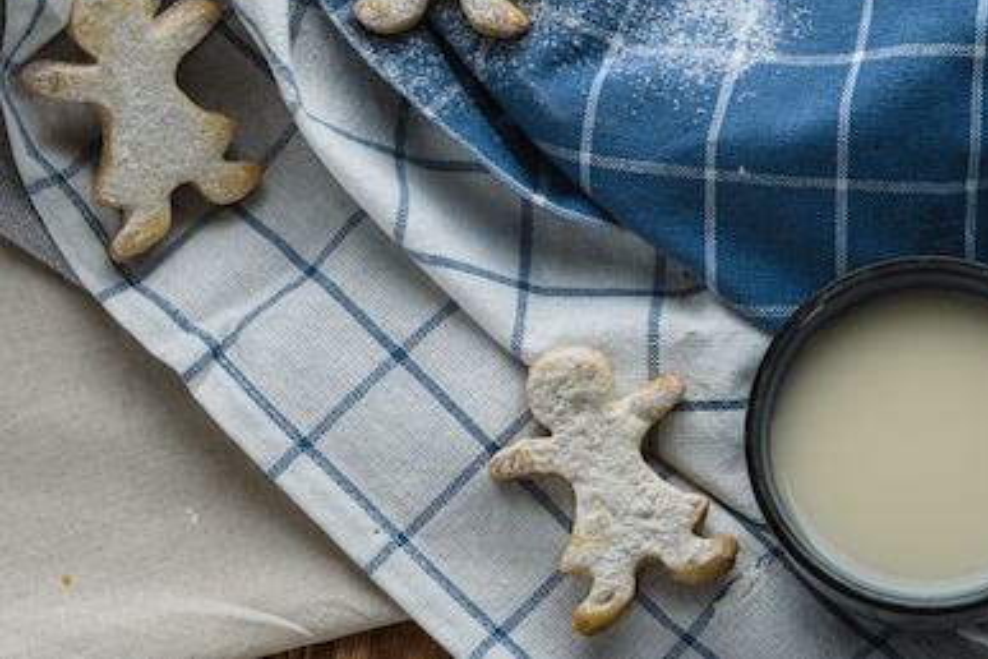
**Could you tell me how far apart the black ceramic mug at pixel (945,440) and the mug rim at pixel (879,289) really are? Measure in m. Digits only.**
0.040

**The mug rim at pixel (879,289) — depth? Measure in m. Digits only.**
0.765

